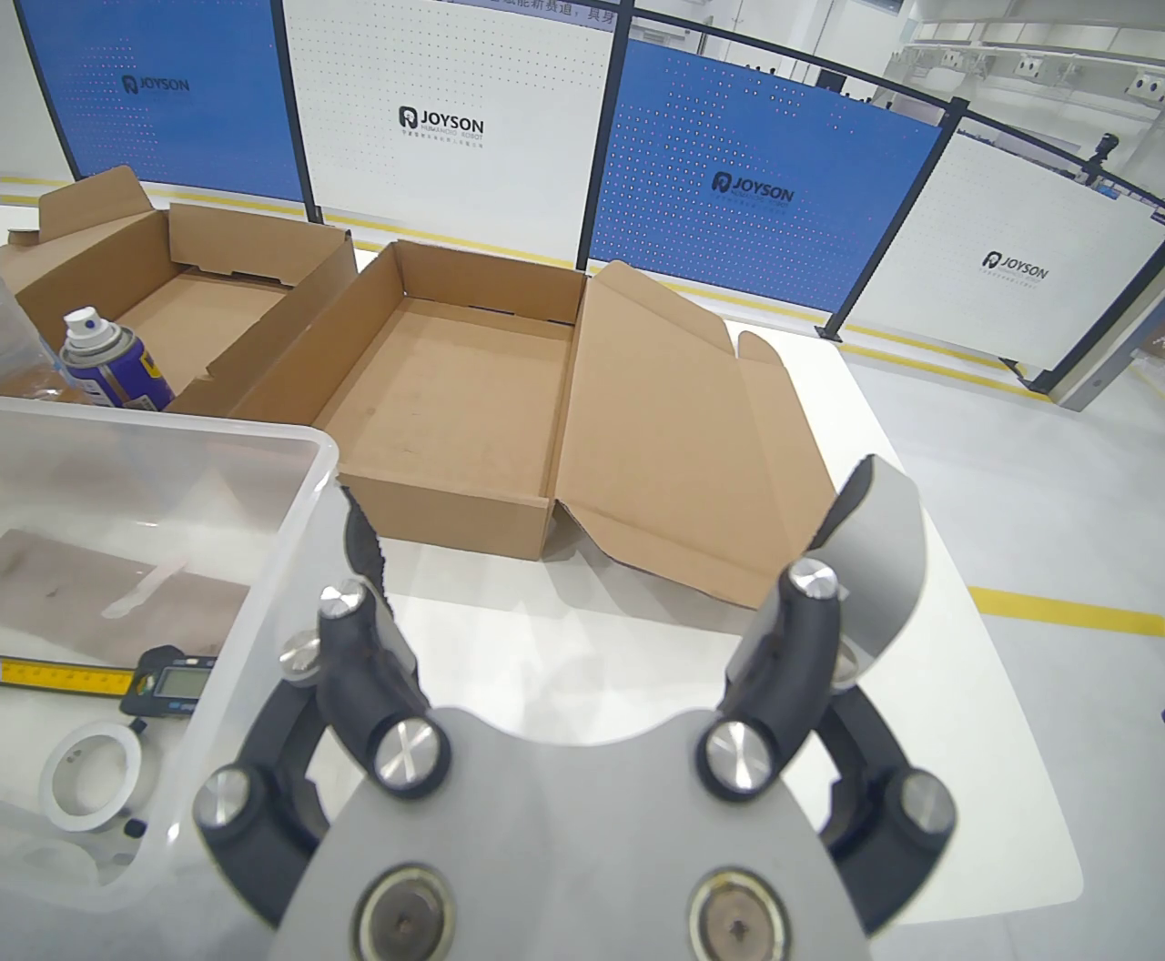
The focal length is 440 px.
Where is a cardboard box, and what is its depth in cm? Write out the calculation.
Position in the image: (479, 391)
Edges: (279, 356), (821, 460)
Apparent span = √((821 − 279)² + (460 − 356)²) = 552 px
Real span ≈ 48.2 cm
Depth = focal length × real span ÷ apparent span = 440 × 48.2 ÷ 552 = 38.4 cm
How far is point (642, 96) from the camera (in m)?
1.814
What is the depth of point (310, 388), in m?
0.348
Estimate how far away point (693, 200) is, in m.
2.088
